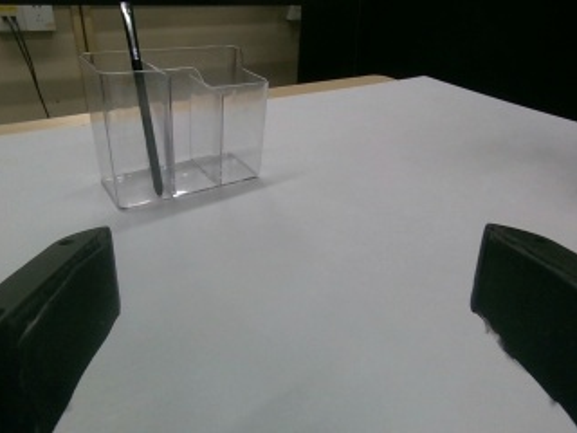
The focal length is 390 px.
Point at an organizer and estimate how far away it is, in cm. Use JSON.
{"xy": [206, 94], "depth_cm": 27.9}
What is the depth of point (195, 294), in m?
0.228
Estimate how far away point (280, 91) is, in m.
0.652
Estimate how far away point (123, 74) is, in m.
0.240
